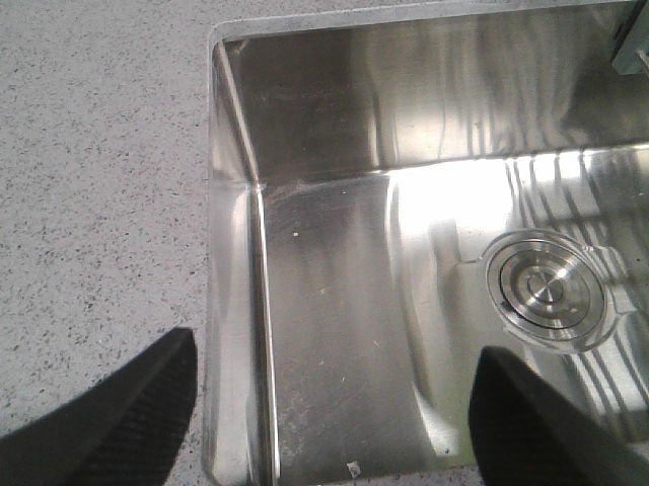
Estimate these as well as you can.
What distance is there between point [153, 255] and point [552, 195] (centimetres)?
roughly 45.7 cm
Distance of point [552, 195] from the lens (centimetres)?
Around 56.5 cm.
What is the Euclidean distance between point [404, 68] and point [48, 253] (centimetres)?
Just about 33.3 cm.
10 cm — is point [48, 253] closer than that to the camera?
No.
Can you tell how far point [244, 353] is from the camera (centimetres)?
Roughly 41.6 cm from the viewpoint.
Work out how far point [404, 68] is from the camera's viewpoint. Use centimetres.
46.1 cm from the camera.
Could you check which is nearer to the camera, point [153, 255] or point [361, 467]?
Point [153, 255] is the nearer one.
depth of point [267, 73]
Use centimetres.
The depth is 44.3 cm.
